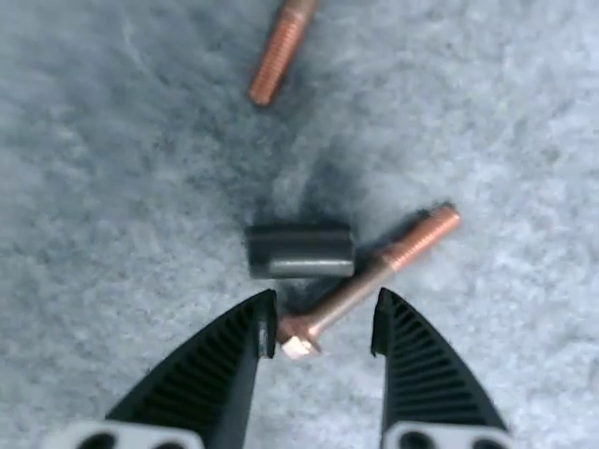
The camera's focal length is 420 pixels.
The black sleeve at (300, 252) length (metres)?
0.034 metres.
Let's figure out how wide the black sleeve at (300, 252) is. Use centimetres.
1.7 centimetres.
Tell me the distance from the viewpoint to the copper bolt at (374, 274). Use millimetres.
139 millimetres.
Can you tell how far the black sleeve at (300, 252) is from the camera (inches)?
5.2 inches.
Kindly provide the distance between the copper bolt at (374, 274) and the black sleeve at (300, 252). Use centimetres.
2.7 centimetres.
